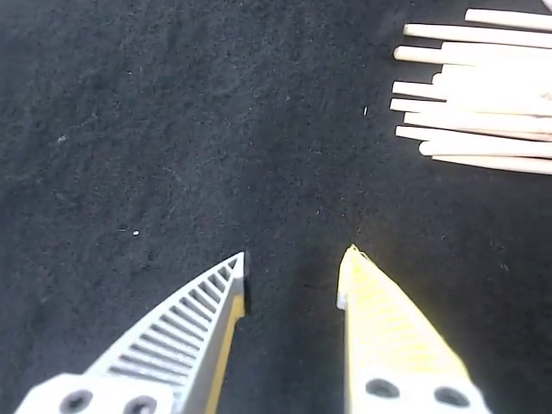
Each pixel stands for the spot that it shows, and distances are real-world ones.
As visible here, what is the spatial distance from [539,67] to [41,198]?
0.728ft

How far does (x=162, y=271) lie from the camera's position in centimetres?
16.4

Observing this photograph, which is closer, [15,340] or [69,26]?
[15,340]

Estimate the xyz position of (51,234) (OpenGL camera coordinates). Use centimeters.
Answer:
(-9.6, -1.4, -17.5)

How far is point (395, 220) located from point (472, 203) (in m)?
0.030

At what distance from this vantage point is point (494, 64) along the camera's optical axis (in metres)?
0.165

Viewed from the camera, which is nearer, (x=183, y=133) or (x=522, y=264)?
(x=522, y=264)

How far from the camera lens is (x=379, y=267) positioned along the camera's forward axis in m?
0.154

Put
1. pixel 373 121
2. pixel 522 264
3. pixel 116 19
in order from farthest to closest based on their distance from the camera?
pixel 116 19 → pixel 373 121 → pixel 522 264

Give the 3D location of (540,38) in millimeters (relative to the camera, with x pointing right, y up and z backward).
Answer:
(117, 70, -166)

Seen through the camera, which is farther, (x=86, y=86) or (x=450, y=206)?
(x=86, y=86)

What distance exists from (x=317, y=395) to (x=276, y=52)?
0.487ft

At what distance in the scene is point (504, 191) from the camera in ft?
0.510

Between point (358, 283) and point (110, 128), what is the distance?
0.137 m

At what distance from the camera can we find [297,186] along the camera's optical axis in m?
0.167

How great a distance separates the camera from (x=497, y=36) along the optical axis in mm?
170

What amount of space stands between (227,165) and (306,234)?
4.7cm

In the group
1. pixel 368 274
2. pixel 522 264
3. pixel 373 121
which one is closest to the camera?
pixel 368 274

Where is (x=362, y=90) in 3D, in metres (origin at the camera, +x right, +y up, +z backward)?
(0.043, 0.049, -0.175)

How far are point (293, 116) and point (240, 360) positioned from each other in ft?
0.343

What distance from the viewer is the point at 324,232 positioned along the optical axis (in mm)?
160

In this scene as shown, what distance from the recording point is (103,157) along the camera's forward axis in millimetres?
183

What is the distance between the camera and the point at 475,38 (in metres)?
0.172
